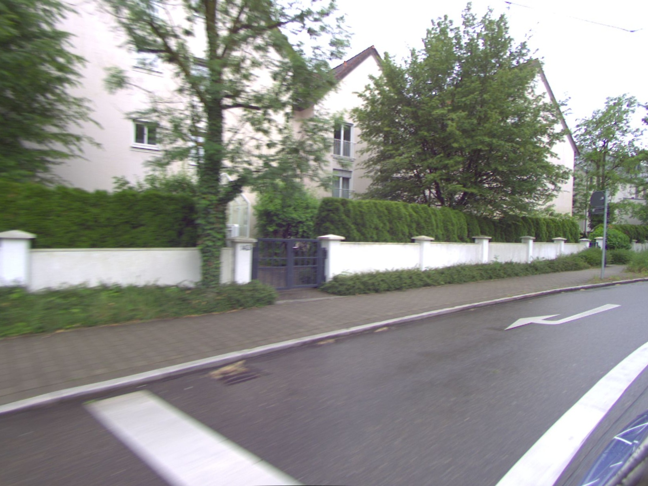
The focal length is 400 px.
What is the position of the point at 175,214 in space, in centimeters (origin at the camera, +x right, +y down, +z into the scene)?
(-300, -55, 797)

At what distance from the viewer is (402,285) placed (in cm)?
1075

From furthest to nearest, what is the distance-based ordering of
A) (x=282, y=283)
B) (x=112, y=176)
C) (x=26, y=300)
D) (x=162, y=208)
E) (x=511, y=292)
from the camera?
(x=112, y=176), (x=511, y=292), (x=282, y=283), (x=162, y=208), (x=26, y=300)

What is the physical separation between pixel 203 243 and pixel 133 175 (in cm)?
780

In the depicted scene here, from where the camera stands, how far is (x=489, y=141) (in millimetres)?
15864

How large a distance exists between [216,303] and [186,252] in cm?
128

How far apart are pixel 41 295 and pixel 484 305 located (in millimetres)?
8674

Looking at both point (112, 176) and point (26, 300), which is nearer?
point (26, 300)

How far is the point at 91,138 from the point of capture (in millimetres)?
12873

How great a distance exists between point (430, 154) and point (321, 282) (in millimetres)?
9996

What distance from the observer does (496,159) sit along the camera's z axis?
17194 mm

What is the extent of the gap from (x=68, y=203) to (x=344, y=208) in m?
6.69

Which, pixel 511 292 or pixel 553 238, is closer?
pixel 511 292

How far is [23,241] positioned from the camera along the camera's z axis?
20.1 ft

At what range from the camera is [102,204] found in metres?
7.32

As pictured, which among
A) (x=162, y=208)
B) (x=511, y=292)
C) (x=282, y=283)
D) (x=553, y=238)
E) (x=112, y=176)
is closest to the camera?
(x=162, y=208)

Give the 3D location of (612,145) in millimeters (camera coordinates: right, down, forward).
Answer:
(25326, -8254, 36575)

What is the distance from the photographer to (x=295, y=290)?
378 inches

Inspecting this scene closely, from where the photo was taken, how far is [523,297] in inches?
416

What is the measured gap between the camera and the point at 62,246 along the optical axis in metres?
6.77

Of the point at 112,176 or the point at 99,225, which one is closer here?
the point at 99,225

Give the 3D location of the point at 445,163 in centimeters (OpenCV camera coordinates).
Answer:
(470, -300, 1588)

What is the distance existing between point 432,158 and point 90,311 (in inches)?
508
